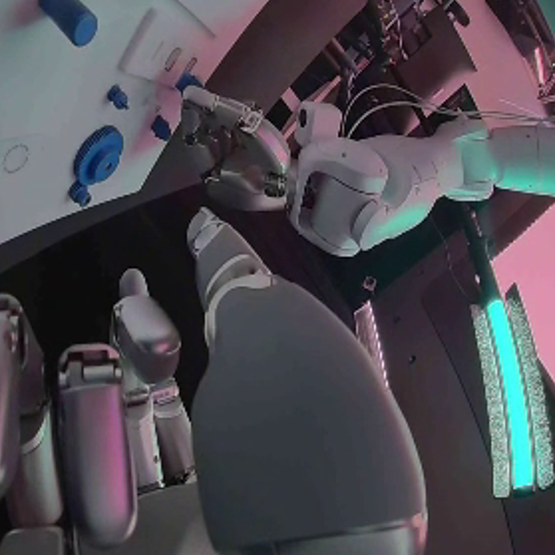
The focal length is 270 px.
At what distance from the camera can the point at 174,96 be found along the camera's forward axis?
0.296 metres

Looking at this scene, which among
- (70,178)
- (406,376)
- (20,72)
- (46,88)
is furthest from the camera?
(406,376)

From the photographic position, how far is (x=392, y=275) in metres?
2.868

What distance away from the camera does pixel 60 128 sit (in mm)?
167

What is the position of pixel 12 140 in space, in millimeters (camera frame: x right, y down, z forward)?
(-185, -93, 125)

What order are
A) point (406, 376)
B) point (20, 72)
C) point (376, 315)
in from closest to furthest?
point (20, 72) < point (406, 376) < point (376, 315)

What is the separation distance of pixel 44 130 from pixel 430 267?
3.027 metres

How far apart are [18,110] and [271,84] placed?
0.554 meters

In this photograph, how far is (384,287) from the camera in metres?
2.871

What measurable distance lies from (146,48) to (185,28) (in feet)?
0.162

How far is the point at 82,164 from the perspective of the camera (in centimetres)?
21.1

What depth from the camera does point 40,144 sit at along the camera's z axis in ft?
0.512

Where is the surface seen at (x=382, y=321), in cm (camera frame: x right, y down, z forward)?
(101.9, 30.7, 251.6)

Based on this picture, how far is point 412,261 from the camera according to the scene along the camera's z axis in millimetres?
2865

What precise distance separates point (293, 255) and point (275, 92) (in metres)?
1.671

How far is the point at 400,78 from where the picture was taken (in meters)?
0.746

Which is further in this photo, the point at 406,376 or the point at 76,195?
the point at 406,376

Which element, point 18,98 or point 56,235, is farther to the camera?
point 56,235

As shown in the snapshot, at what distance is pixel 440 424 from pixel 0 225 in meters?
1.927

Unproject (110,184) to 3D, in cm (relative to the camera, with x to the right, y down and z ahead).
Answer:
(-21.8, -11.0, 31.0)

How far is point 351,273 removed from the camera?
2835 millimetres

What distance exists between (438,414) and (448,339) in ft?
1.792
